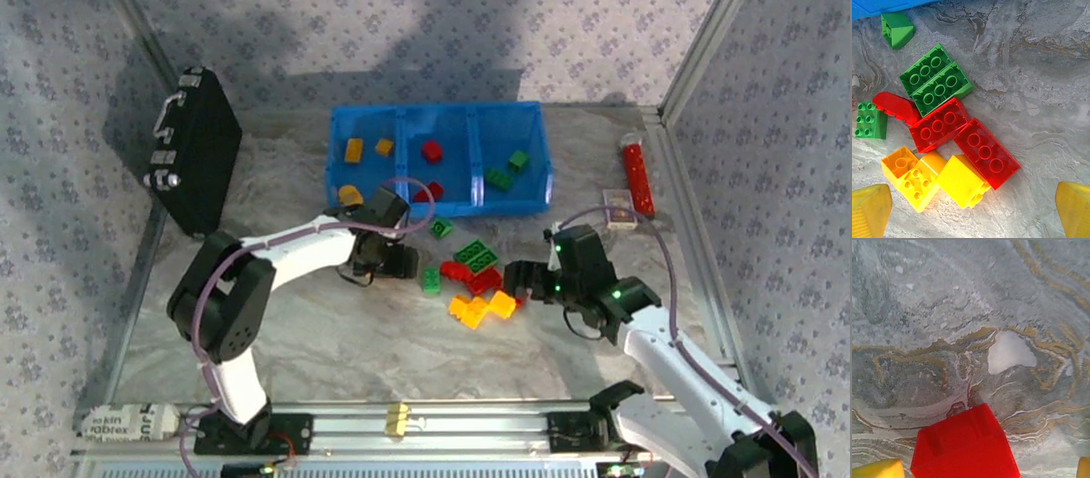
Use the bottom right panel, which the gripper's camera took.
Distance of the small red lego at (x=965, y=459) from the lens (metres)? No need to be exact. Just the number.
0.08

